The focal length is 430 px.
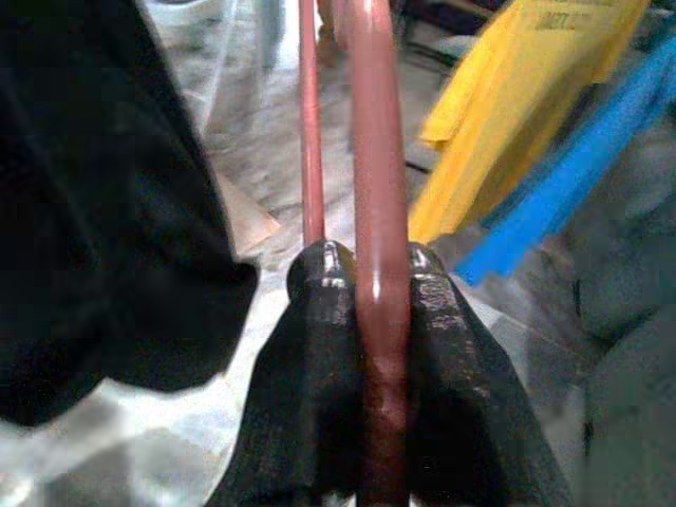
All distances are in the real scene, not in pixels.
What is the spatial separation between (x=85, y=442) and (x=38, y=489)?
3.39 inches

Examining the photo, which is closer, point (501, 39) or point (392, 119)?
point (392, 119)

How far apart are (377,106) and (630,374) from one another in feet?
3.237

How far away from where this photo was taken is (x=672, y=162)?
90.1cm

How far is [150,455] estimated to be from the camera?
76.1cm

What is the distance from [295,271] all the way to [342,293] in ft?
0.084

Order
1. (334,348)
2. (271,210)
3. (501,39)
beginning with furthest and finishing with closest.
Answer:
(271,210) > (501,39) > (334,348)

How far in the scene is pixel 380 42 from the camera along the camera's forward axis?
77 millimetres

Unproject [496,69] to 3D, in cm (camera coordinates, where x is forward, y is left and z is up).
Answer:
(57.7, -21.6, 24.8)

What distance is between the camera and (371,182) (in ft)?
0.226

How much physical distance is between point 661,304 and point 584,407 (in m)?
0.269

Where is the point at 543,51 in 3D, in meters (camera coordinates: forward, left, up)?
(0.625, -0.303, 0.296)

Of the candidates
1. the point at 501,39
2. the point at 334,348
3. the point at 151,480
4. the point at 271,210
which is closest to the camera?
the point at 334,348

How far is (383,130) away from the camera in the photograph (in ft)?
0.236

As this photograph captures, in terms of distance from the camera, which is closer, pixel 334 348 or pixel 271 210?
pixel 334 348

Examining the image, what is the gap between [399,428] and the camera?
6.3 cm

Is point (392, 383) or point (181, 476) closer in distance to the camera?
point (392, 383)

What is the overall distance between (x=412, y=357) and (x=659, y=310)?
0.993 metres

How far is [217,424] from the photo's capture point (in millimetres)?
814

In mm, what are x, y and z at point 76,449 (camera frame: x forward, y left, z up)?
(745, 460, -348)

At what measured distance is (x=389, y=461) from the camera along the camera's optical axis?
0.208 feet

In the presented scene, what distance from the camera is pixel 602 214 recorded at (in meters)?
1.011

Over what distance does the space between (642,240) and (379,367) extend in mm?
1057
